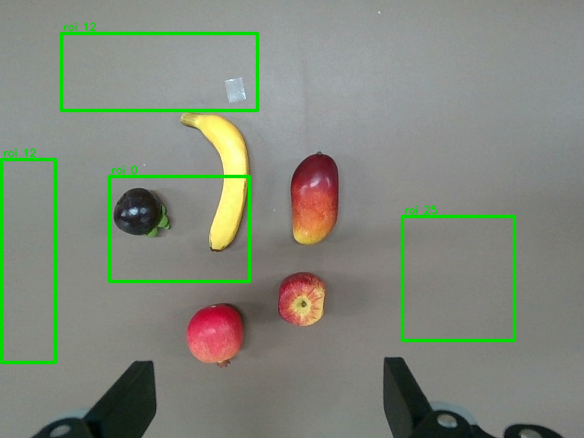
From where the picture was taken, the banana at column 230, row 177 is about 51cm away.
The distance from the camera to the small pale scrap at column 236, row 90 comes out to 52cm.
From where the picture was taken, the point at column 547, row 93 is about 52cm away.
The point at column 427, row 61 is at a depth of 51cm.
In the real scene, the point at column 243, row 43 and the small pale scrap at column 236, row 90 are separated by 6cm, point to point.
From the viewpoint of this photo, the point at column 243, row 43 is 51cm away.
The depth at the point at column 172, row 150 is 54cm.
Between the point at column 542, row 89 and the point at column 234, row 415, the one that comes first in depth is the point at column 542, row 89.
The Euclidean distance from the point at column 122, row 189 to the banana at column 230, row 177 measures 16cm.
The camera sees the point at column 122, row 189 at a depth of 55cm.
